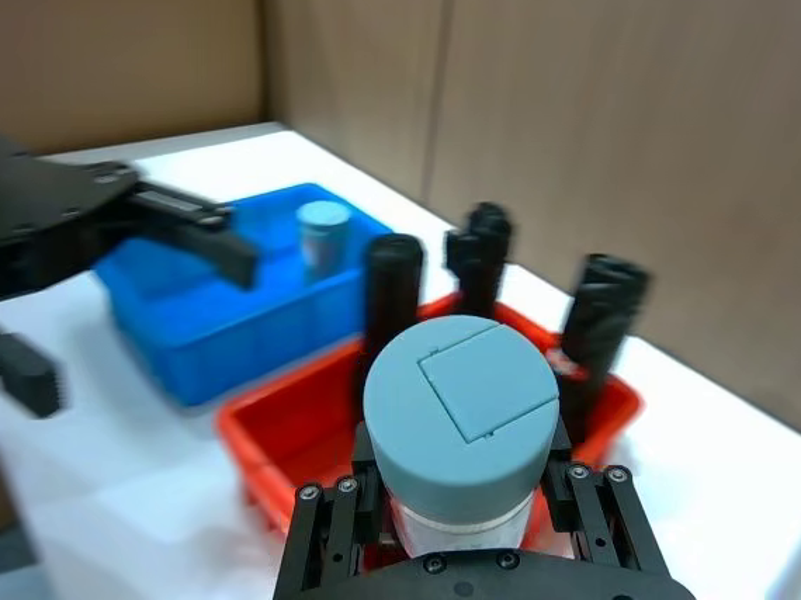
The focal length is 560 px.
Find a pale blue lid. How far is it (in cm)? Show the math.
Location: (460, 403)
Endpoints: (461, 316), (461, 522)
Size in pixels = 522 - 316 = 206 px
Physical size ≈ 4.8 cm
Depth = focal length * physical size / size in pixels = 560 * 4.8 / 206 = 13.0 cm
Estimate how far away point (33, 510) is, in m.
0.341
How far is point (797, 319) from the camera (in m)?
0.459
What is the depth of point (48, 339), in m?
0.462
